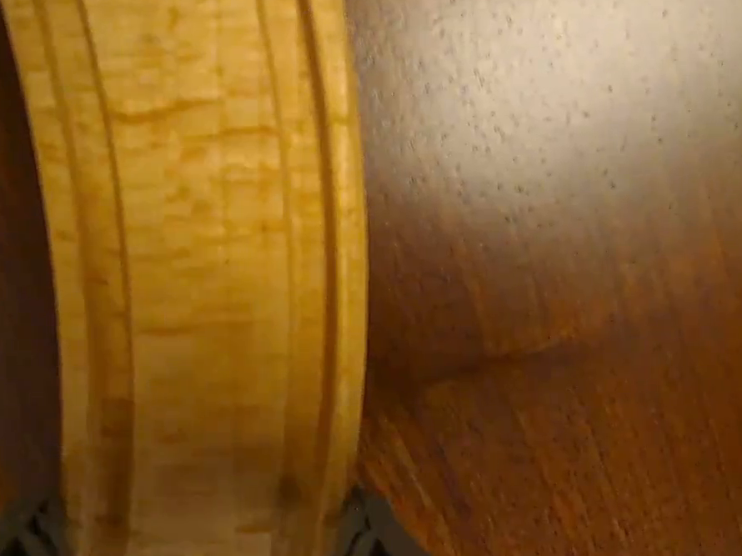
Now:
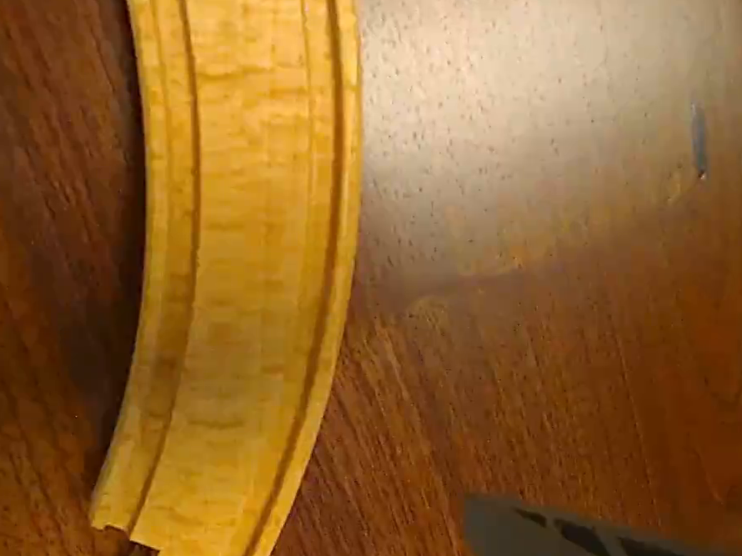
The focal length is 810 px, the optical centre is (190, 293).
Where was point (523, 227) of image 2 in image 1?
[572, 288]
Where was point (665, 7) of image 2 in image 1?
out of view
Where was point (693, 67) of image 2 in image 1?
out of view
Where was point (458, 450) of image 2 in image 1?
out of view
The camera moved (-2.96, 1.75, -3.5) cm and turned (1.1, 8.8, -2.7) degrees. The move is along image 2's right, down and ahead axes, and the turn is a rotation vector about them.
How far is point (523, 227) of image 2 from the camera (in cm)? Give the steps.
Match in image 1: (572, 288)
Lens distortion: too large to triangulate
Depth by eye ~ 16.5 cm
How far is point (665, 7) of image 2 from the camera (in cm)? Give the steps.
Match in image 1: out of view, so can't triangulate
Depth by eye ~ 15.3 cm
